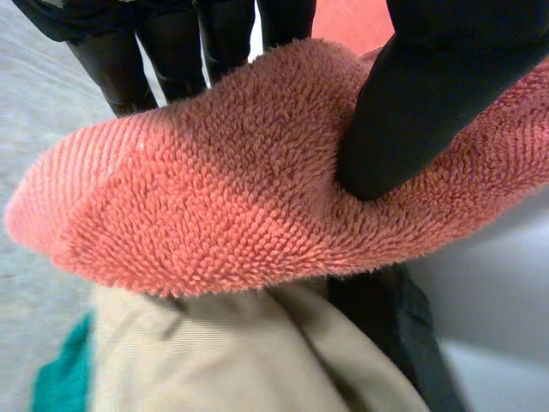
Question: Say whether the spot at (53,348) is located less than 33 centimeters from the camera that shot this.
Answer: no

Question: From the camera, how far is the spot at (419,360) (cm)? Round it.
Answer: 11 centimeters from the camera.

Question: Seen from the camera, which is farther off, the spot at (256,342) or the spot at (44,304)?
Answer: The farther one is the spot at (44,304).

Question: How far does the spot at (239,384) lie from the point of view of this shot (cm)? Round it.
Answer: 10 centimeters, roughly.

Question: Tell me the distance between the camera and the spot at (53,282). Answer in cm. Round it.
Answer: It's about 44 centimeters away.

